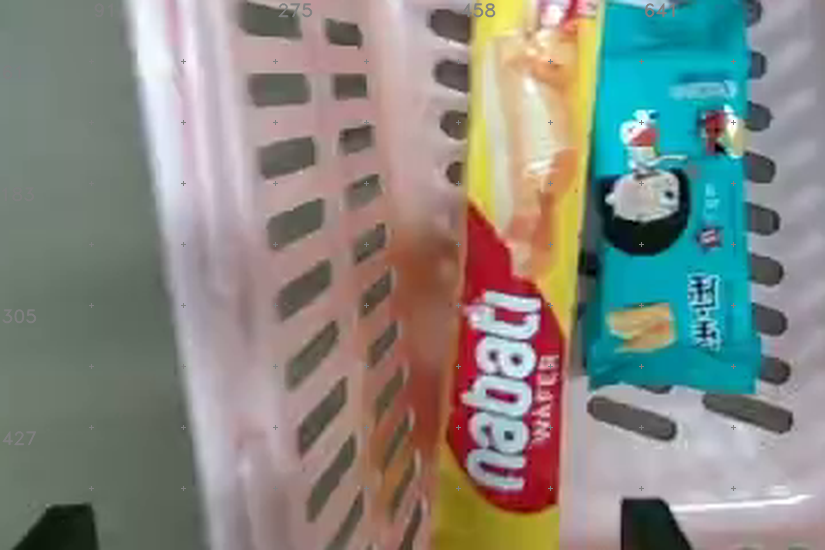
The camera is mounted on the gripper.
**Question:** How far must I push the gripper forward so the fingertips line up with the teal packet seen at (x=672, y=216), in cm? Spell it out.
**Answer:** thirteen centimetres

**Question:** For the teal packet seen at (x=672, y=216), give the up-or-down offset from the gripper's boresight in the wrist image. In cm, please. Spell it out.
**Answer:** up three centimetres

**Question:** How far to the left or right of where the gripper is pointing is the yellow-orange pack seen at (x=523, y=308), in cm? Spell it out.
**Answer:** right four centimetres

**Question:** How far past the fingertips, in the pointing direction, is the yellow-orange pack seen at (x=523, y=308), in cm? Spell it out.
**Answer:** seven centimetres

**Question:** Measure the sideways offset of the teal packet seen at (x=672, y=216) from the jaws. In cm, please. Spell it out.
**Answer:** right nine centimetres

